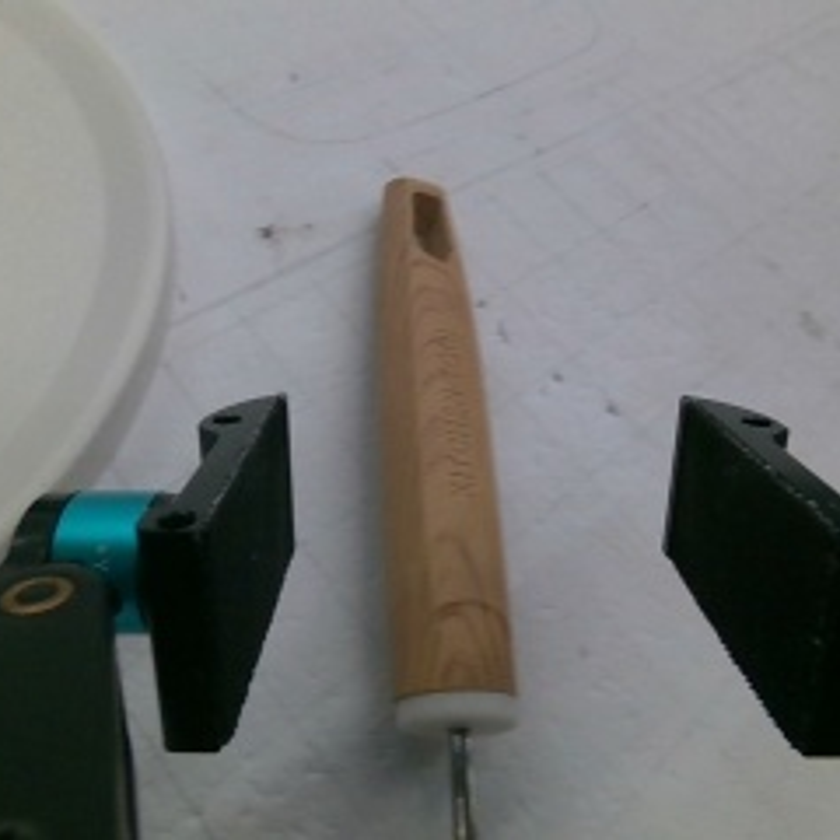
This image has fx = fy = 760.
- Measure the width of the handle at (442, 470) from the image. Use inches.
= 0.8
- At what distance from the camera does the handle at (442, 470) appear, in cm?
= 14.1
